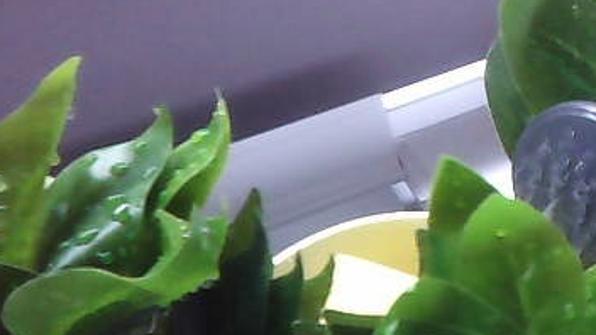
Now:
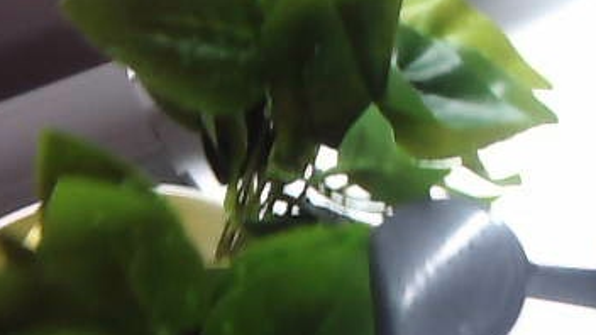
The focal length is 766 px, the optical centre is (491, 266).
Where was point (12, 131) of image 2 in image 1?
[277, 155]
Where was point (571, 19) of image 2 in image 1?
out of view
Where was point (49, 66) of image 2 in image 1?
[314, 99]
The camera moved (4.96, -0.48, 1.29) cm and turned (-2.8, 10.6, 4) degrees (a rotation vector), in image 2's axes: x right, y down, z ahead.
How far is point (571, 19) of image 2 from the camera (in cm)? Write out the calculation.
In image 1: out of view, so can't triangulate
Estimated depth ≈ 64.4 cm
